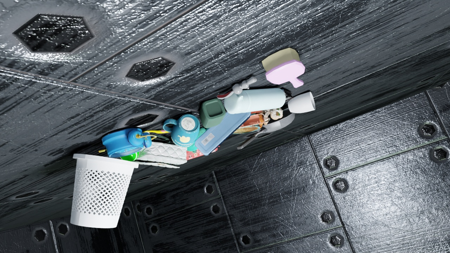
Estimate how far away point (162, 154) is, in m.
1.136
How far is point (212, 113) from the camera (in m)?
0.936
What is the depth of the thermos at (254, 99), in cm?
95.8
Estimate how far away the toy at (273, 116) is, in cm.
121.0
